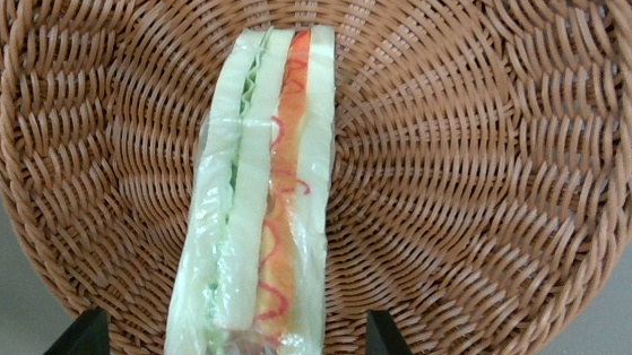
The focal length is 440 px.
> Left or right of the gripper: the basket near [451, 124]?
right
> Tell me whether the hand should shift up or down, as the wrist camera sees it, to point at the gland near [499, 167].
not in the image
